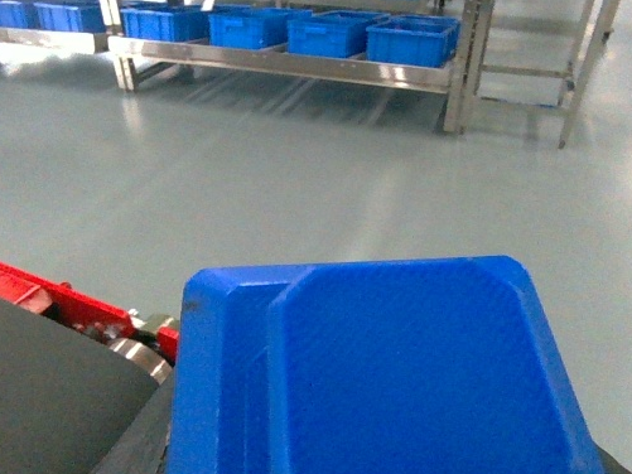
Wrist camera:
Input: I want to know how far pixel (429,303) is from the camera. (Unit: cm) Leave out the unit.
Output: 6.7
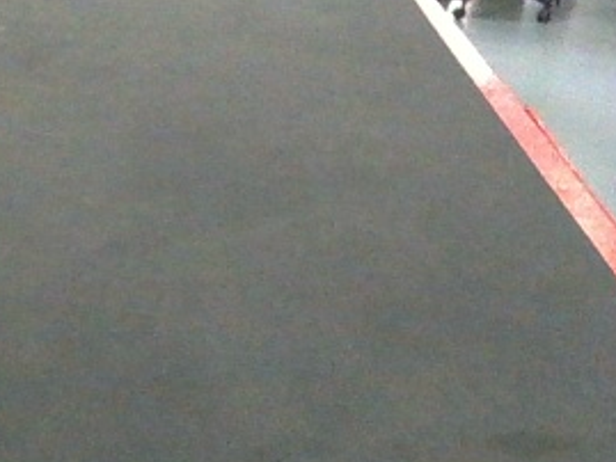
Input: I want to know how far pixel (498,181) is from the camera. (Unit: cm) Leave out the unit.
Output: 73.0
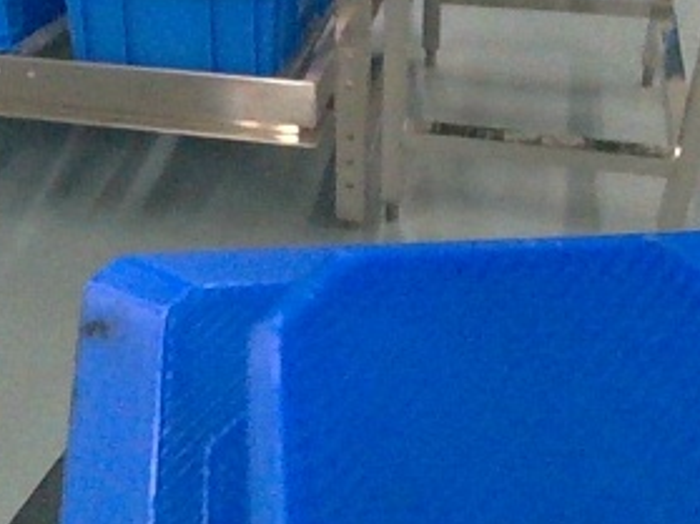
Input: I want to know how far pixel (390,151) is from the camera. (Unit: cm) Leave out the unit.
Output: 170.1
